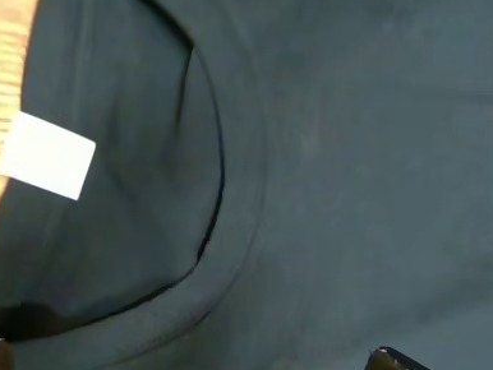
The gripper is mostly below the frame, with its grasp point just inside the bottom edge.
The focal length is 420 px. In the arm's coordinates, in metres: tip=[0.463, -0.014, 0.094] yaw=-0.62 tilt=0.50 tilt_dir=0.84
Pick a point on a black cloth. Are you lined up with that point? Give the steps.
Black cloth: pixel (336, 207)
Where the gripper would land: (177, 297)
Gap right in the image ≈ 0.075 m
Gap up in the image ≈ 0.043 m
Image right, in the arm's axes = (cos(yaw), sin(yaw)) = (cos(-0.62), sin(-0.62)) = (0.814, -0.581)
Image up, in the arm's axes = (-sin(yaw), cos(yaw)) = (0.581, 0.814)
Move = gap right × image right + gap up × image up = 0.075 × (0.814, -0.581) + 0.043 × (0.581, 0.814) = (0.086, -0.009) m
New position = tip + move = (0.463, -0.014) + (0.086, -0.009) = (0.549, -0.023) m
Distance to move = √(0.086² + (-0.009)²) = 0.086 m
Lined up (within 0.02 m)? 0.086 ≥ 0.02, so no
